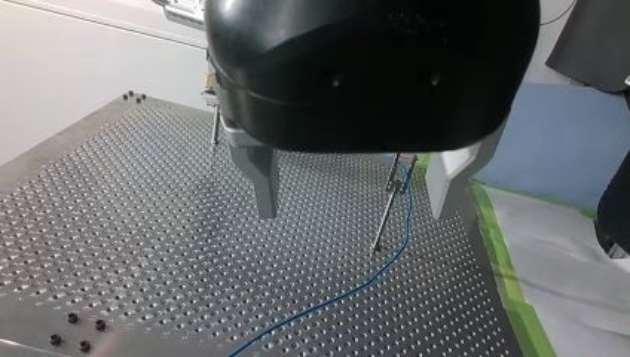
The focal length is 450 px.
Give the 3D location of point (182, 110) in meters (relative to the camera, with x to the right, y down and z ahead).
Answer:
(-0.316, -0.187, 1.035)

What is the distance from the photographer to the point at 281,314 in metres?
0.554

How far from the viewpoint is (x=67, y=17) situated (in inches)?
56.03

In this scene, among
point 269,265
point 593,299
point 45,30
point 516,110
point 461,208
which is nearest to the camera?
point 269,265

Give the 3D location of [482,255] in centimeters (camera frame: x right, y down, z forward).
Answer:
(28.0, 10.8, 78.2)

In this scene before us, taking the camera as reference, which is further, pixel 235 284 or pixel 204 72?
pixel 204 72

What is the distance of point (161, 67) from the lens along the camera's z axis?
4.849ft

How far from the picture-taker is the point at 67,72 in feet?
4.923

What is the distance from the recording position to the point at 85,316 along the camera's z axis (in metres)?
0.487

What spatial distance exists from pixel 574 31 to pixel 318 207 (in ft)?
3.888

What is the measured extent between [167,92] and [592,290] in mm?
1324

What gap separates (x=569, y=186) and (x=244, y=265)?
95.3cm

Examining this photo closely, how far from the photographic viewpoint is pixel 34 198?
0.640 m

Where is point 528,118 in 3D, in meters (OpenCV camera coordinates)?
(0.610, -0.218, 1.330)

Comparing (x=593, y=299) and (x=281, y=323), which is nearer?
(x=281, y=323)

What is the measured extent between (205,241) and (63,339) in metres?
0.224

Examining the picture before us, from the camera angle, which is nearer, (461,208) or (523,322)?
(523,322)

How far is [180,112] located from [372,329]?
2.278 ft

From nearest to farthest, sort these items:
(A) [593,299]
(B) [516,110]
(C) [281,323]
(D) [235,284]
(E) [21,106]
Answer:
1. (C) [281,323]
2. (D) [235,284]
3. (A) [593,299]
4. (B) [516,110]
5. (E) [21,106]

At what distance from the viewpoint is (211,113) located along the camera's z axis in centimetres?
106.2

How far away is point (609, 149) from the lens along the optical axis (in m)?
1.244

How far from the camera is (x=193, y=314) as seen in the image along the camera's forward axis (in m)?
0.522

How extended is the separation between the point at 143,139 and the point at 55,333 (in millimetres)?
485
